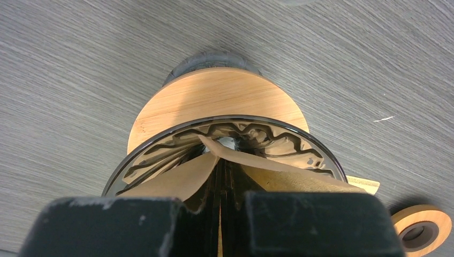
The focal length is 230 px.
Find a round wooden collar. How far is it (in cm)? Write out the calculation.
Pixel: (214, 91)
Endpoints: (139, 114), (289, 96)
Apparent size = √((289 - 139)² + (114 - 96)²) = 151 px
Real size ≈ 8.8 cm
Depth = focal length × real size / apparent size = 230 × 8.8 / 151 = 13.4 cm
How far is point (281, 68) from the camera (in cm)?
23.7
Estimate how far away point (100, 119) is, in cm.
24.3
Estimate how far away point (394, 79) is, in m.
0.253
